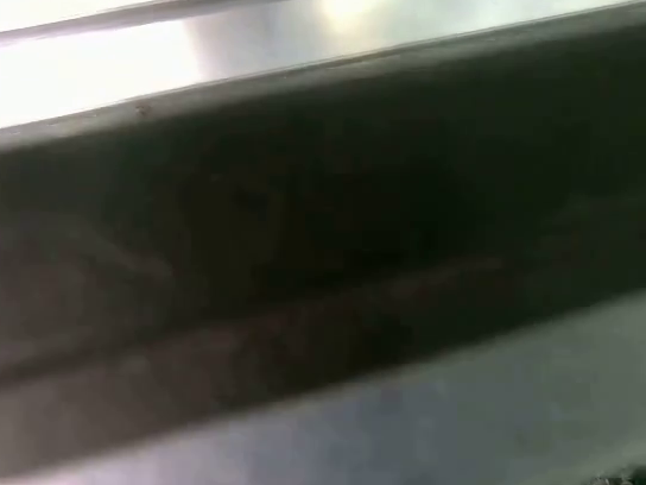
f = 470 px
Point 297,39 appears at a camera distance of 20.5 centimetres.
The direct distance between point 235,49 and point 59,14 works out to 7.4 centimetres.
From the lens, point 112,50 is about 19.2 centimetres away.
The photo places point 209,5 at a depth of 20.1 centimetres.
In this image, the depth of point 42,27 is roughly 18.8 centimetres.
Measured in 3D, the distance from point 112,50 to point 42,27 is 3.0 centimetres.
